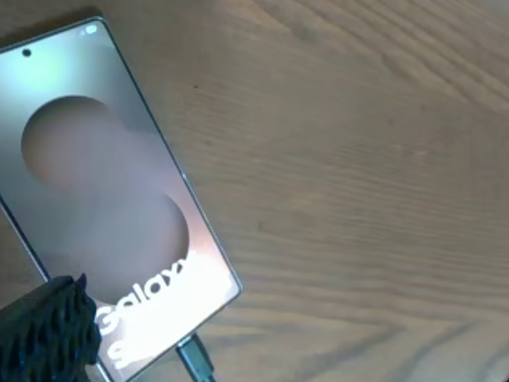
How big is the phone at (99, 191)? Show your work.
Actual size: about 15.9 cm
Edge pixels: (12, 45), (184, 335)
Size in the image = sqrt((184 - 12)^2 + (335 - 45)^2) = 337 px
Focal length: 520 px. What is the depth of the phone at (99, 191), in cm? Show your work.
Distance = focal length * actual size / size in the image = 520 * 15.9 / 337 = 24.5 cm
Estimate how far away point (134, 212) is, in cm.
25.3
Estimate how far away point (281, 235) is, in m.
0.314
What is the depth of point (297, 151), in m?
0.327
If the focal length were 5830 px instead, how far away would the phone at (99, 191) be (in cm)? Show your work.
Distance = focal length * actual size / size in the image = 5830 * 15.9 / 337 = 275.1 cm
